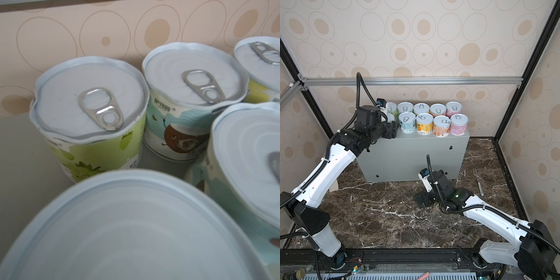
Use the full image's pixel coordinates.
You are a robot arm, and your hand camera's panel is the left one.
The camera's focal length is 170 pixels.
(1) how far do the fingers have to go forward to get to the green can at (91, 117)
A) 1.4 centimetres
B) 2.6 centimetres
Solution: B) 2.6 centimetres
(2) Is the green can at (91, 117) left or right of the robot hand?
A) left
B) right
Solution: A) left
